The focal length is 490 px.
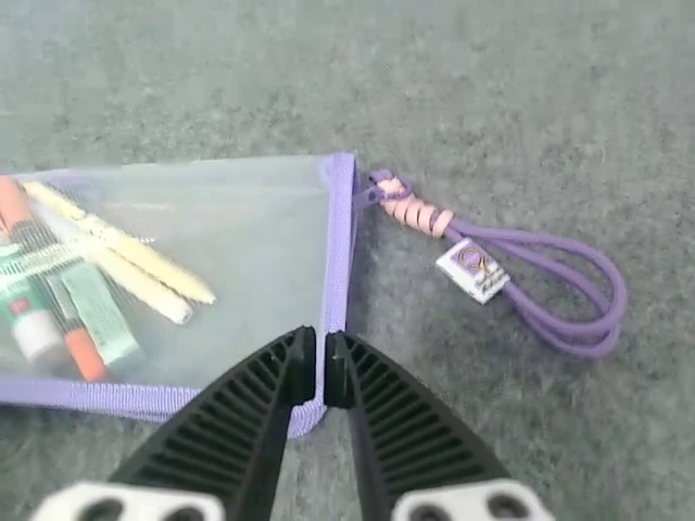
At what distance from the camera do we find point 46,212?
27.0 centimetres

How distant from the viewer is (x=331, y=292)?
213mm

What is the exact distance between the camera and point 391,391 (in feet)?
0.342

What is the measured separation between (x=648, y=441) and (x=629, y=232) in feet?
0.318

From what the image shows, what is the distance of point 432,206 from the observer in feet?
0.819

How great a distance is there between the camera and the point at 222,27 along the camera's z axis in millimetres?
345

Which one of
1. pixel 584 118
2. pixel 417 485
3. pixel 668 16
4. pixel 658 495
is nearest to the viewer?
pixel 417 485

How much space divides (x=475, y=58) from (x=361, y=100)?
0.251 ft

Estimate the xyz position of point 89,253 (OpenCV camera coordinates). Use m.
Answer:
(-0.140, -0.004, 0.256)

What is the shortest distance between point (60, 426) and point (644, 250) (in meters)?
0.282

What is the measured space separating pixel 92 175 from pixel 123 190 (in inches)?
1.00

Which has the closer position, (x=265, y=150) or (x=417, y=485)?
(x=417, y=485)

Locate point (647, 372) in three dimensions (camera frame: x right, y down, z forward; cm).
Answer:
(12.2, 4.7, 20.7)

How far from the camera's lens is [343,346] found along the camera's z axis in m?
0.118

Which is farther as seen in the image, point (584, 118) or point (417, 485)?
point (584, 118)

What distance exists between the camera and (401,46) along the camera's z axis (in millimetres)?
318

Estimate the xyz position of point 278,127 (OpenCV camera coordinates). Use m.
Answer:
(-0.048, -0.081, 0.295)

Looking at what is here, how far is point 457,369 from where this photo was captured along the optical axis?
0.215 m

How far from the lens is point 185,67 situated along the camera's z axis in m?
0.329

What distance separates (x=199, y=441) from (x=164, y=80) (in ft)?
0.981

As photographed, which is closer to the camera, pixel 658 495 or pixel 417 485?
pixel 417 485

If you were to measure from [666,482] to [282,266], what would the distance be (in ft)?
0.614

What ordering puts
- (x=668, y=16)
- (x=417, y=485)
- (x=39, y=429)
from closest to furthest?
(x=417, y=485), (x=39, y=429), (x=668, y=16)
